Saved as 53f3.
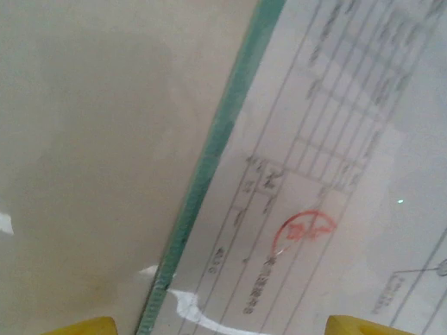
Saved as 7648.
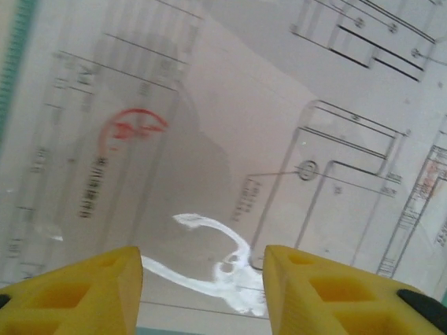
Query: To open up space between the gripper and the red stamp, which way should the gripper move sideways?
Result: right
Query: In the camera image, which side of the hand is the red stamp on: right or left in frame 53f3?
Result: right
